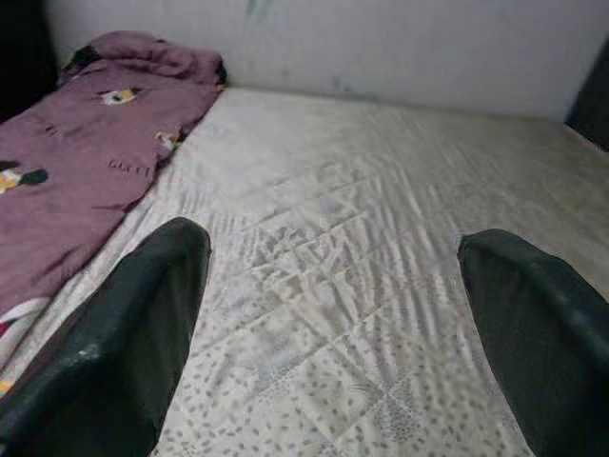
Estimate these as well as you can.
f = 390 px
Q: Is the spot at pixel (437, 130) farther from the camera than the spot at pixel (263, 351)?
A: Yes
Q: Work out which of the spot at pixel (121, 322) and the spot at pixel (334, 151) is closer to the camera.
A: The spot at pixel (121, 322)
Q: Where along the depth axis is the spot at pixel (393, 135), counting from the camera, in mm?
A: Approximately 1147 mm
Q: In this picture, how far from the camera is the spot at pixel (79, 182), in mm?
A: Approximately 768 mm
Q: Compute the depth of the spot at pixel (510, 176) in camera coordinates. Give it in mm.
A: Approximately 1012 mm
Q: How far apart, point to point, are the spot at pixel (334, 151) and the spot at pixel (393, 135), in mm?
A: Approximately 238 mm
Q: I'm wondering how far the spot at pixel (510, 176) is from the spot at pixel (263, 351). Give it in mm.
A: Approximately 830 mm
